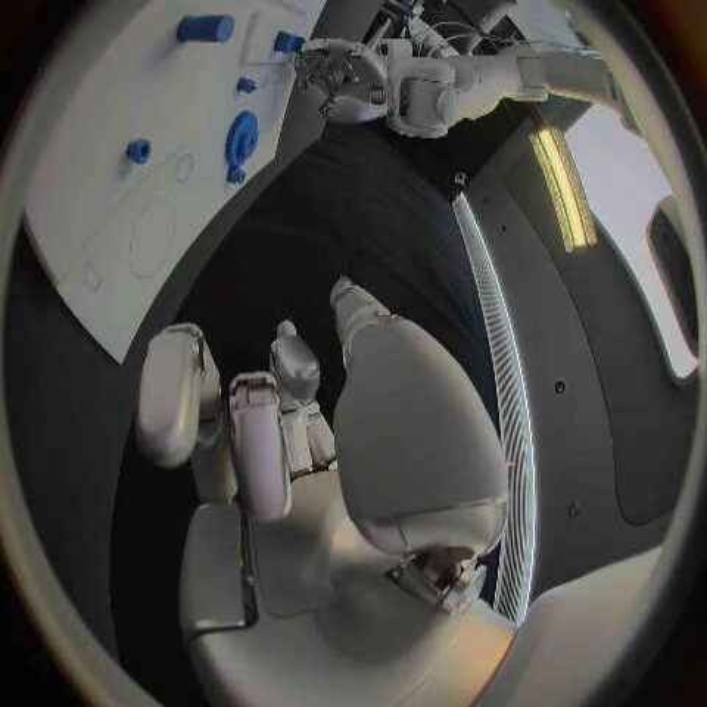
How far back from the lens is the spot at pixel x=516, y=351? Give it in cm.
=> Around 142.4 cm.
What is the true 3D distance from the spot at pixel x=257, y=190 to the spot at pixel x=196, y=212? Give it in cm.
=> It comes to 22.3 cm.
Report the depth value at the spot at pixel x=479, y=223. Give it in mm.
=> Somewhere near 2110 mm.
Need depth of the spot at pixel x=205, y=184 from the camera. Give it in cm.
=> Approximately 16.8 cm.
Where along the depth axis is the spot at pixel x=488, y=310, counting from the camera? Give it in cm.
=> Approximately 182.2 cm.
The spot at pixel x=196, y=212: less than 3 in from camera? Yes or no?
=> No
